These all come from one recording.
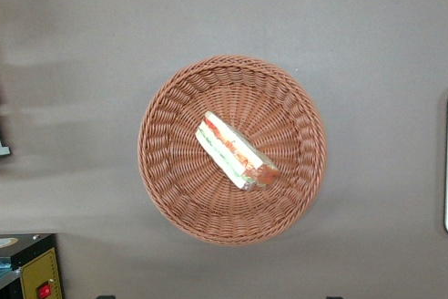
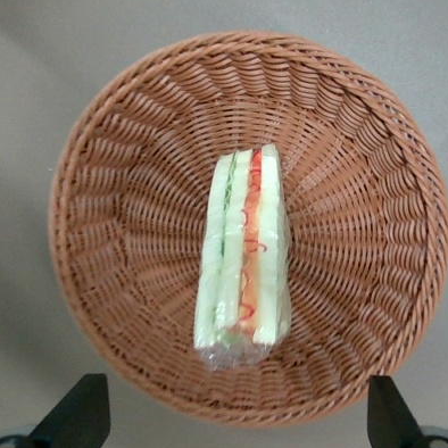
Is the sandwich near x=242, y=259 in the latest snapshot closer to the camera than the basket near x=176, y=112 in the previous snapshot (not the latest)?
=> yes
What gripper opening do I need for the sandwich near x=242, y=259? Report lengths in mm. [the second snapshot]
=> 54 millimetres
